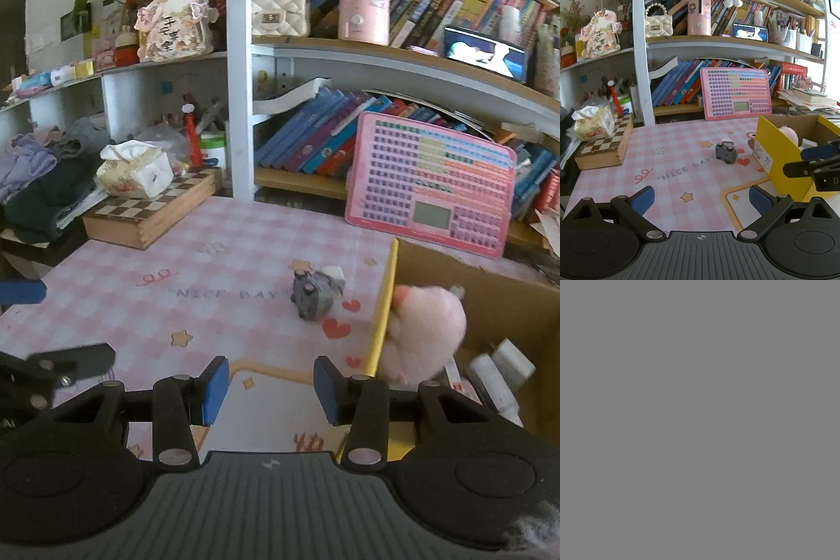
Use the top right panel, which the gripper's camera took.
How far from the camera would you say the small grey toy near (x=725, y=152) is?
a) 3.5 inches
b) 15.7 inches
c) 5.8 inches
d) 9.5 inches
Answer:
b
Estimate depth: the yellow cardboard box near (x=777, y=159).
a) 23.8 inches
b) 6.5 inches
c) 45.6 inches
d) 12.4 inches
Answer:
d
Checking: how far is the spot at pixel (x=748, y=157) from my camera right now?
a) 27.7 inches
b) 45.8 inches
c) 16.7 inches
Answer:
c
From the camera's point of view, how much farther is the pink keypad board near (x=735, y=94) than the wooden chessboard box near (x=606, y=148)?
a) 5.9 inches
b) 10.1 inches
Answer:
b
